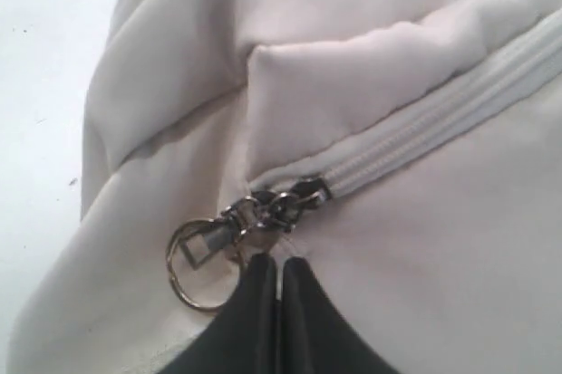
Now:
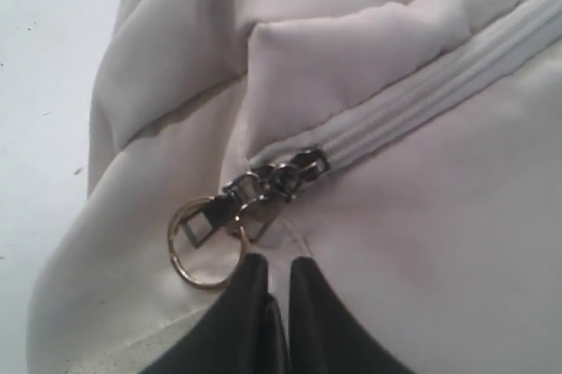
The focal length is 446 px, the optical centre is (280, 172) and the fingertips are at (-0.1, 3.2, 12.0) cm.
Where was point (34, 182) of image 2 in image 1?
[28, 191]
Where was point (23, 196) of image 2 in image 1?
[15, 205]
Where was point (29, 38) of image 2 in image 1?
[25, 40]
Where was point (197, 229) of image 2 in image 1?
[195, 251]
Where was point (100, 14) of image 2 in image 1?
[100, 16]
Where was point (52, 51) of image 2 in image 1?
[49, 53]
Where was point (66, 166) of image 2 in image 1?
[61, 175]
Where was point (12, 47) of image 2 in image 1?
[7, 49]
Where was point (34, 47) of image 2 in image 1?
[31, 49]
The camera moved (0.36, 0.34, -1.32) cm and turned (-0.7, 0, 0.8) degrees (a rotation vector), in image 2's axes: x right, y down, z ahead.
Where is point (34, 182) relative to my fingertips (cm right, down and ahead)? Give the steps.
Same point in image 1: (28, 191)
Lens distortion: small
Without the rotation = (28, 191) rotated by (0.7, 0, -0.8) degrees = (28, 189)
Disparity in y = 189 − 182 = 7 px, too small to triangulate
Depth ≈ 26.1 cm
Right of the camera ≈ -14.2 cm
Down from the camera ≈ 0.6 cm
From the fingertips = (right, down, depth) − fingertips = (-14.2, 0.6, 26.1) − (-0.1, 3.2, 12.0) = (-14.1, -2.6, 14.1) cm
Would closing now pinch that exact spot? no
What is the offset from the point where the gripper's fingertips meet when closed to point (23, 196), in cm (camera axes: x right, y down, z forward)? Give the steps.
Same point in image 1: (15, 205)
Lens distortion: small
Without the rotation = (15, 205) rotated by (0.7, 0, -0.8) degrees = (16, 203)
Disparity in x = 16 − 23 = -7 px, too small to triangulate
Depth ≈ 25.8 cm
Right of the camera ≈ -14.7 cm
Down from the camera ≈ 1.3 cm
From the fingertips = (right, down, depth) − fingertips = (-14.7, 1.3, 25.8) − (-0.1, 3.2, 12.0) = (-14.6, -1.9, 13.8) cm
Would closing now pinch that exact spot? no
